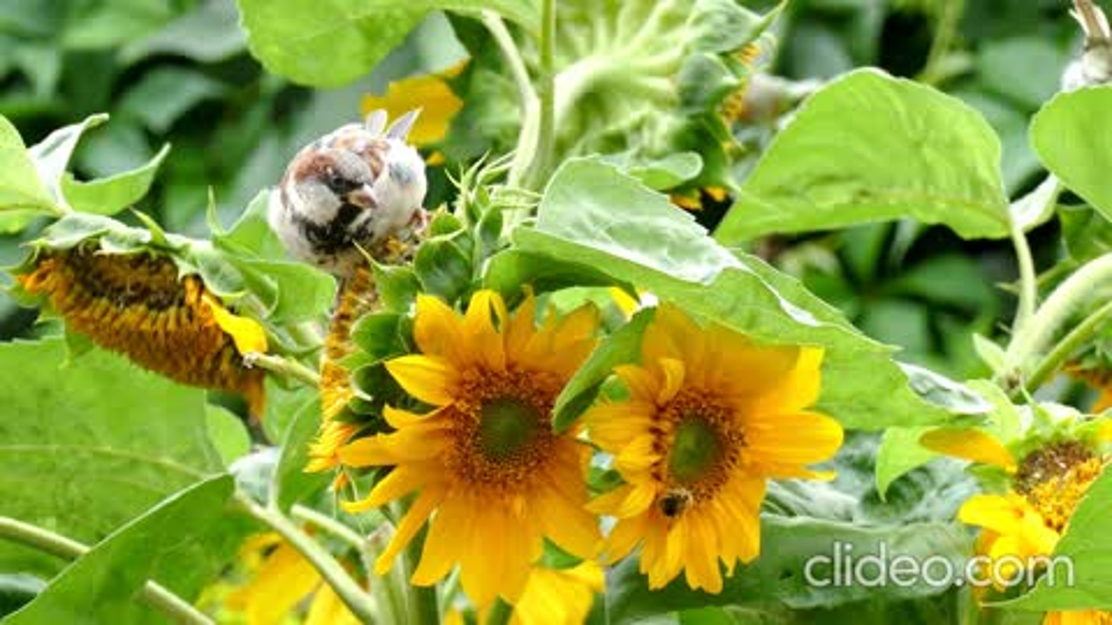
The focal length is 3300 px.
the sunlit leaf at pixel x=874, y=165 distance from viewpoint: 1.72 m.
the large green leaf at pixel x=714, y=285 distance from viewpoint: 1.37 m.
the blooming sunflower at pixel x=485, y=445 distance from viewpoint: 1.48 m.
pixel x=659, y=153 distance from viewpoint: 1.72 m.
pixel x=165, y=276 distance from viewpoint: 1.56 m.
